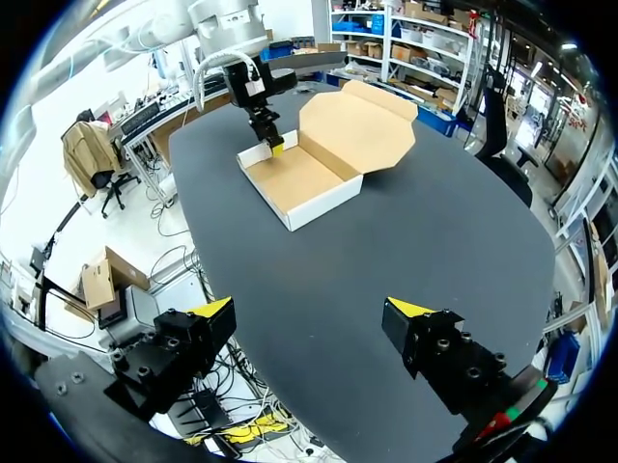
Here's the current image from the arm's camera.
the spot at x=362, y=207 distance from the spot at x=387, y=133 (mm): 141
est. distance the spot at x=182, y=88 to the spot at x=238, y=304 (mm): 1741
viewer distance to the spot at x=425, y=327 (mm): 68
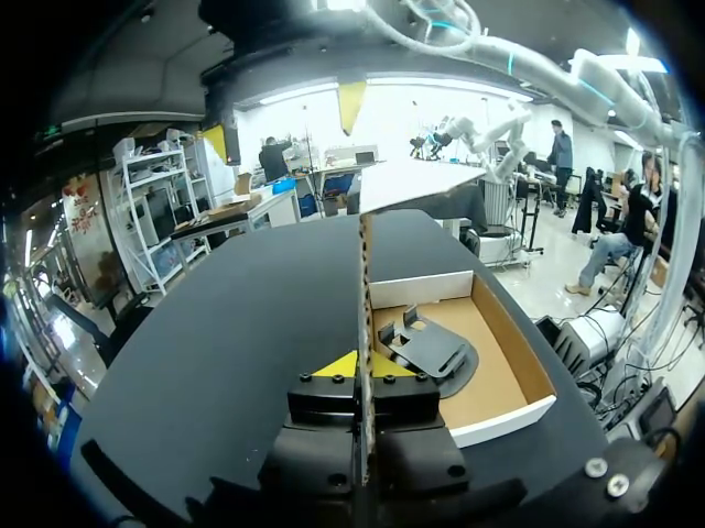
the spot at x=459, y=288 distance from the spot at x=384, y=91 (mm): 4615
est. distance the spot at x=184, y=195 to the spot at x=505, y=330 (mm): 3788
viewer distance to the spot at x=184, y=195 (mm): 2519
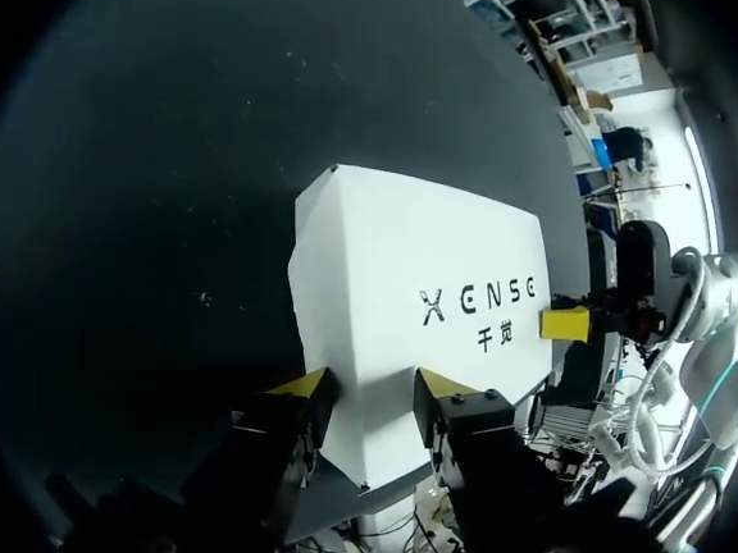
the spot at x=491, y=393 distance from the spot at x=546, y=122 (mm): 588
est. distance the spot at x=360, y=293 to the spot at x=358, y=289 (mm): 2
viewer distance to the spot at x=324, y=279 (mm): 110
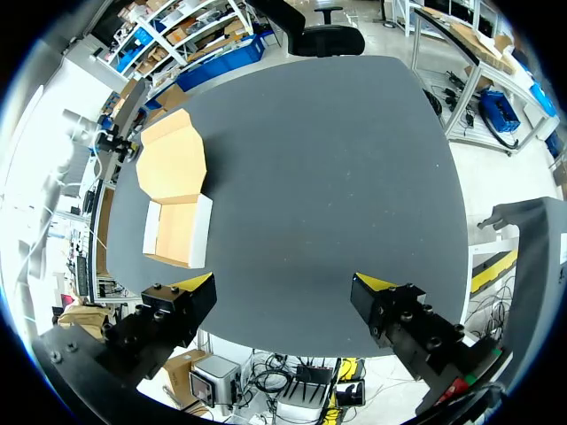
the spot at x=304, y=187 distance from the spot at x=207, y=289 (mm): 243
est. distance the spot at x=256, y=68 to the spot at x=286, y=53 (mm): 395
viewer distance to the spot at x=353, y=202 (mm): 280
